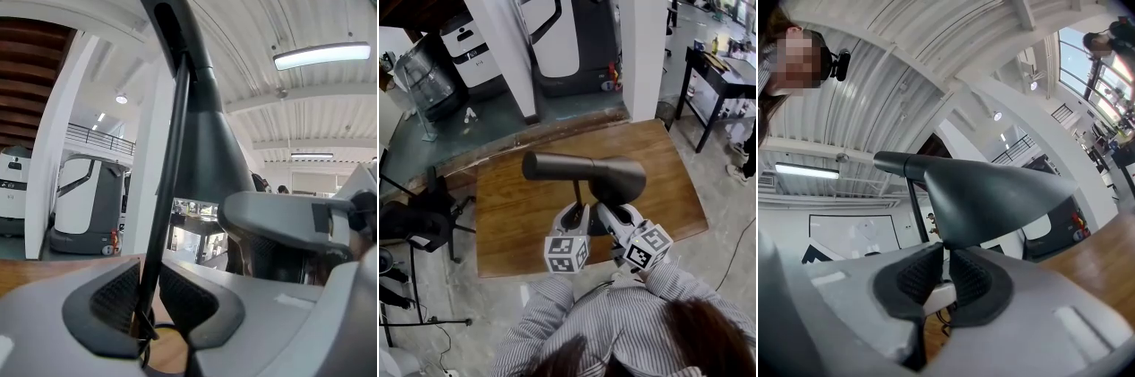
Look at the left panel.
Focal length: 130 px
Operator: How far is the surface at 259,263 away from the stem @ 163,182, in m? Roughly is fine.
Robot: 0.11
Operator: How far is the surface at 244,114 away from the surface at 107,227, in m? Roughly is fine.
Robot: 3.24
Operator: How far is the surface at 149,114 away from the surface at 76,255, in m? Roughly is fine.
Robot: 1.58
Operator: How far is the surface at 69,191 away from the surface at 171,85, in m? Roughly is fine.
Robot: 1.51
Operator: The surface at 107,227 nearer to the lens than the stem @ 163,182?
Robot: No
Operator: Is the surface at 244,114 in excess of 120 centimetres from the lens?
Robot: Yes
